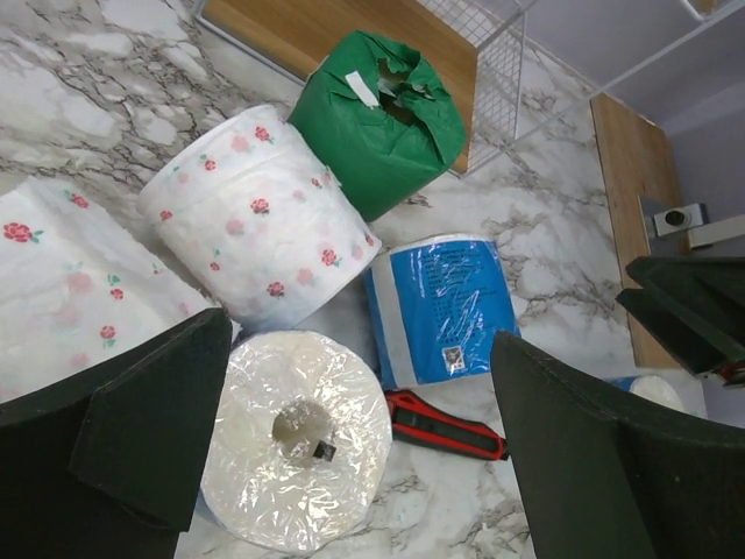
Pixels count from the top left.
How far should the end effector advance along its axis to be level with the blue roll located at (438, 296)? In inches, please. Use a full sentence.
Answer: In the gripper's forward direction, the gap from the tips to the blue roll located at (438, 296) measures 4.6 inches.
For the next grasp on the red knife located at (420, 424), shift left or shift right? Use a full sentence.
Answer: In this image, the red knife located at (420, 424) sits on the gripper's right.
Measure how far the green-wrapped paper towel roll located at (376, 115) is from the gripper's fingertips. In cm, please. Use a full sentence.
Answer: Measured from the fingertips, the green-wrapped paper towel roll located at (376, 115) is 19.9 centimetres away.
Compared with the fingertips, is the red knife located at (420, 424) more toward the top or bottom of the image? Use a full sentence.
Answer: The red knife located at (420, 424) is closer to the bottom edge than the fingertips.
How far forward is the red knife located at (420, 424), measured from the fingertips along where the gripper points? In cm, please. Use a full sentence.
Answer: Looking down the gripper's axis, the fingertips are behind the red knife located at (420, 424) by 7.3 centimetres.
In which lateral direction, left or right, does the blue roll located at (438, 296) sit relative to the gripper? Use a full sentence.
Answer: With the gripper as reference, the blue roll located at (438, 296) sits to the right.
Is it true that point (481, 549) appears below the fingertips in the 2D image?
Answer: Yes.
